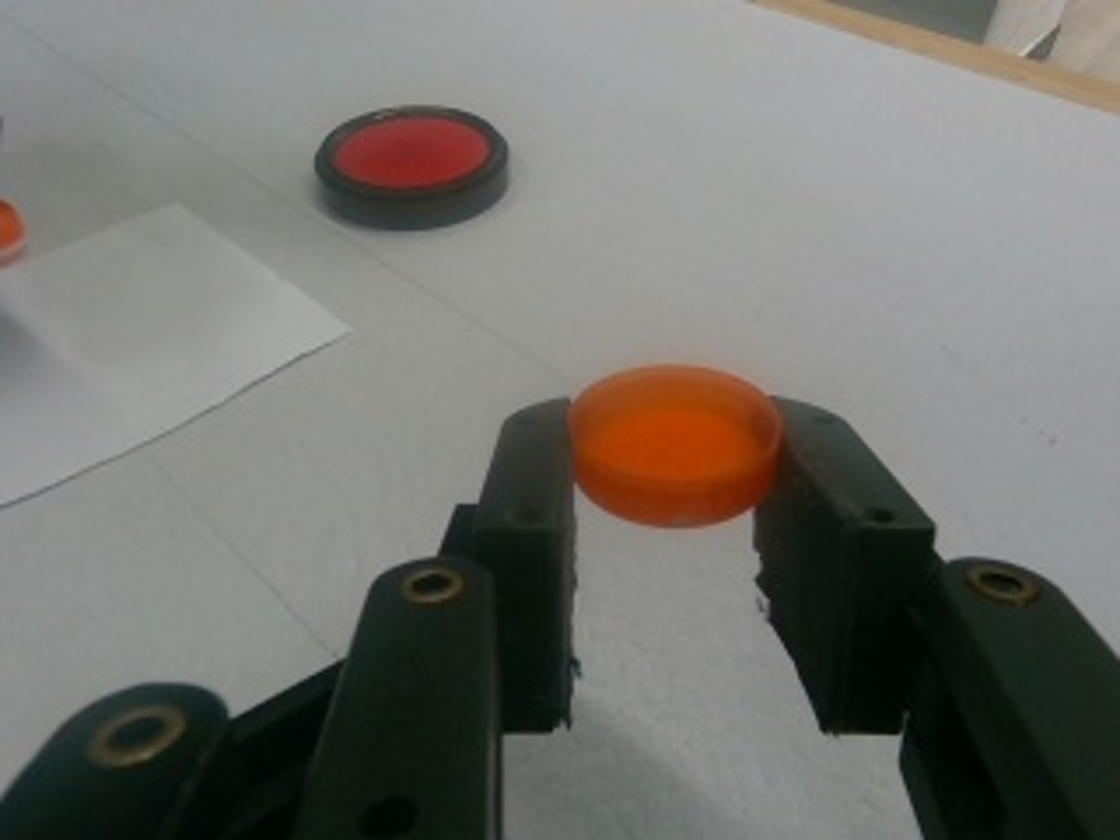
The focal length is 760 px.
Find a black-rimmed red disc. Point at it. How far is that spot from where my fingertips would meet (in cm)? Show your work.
Where the fingertips would meet: pixel (661, 463), depth ≈ 11.2 cm
Black-rimmed red disc: pixel (414, 162), depth ≈ 26.9 cm
Forward = object depth − fingertip depth = 26.9 − 11.2 = 15.7 cm
Right of the fingertips ≈ -7.5 cm
Down from the fingertips ≈ -9.7 cm
Distance = √(forward² + right² + down²) = √(15.7² + (-7.5)² + (-9.7)²) = 19.9 cm
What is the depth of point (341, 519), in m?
0.177
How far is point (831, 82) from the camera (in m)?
0.355
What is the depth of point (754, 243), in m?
0.260
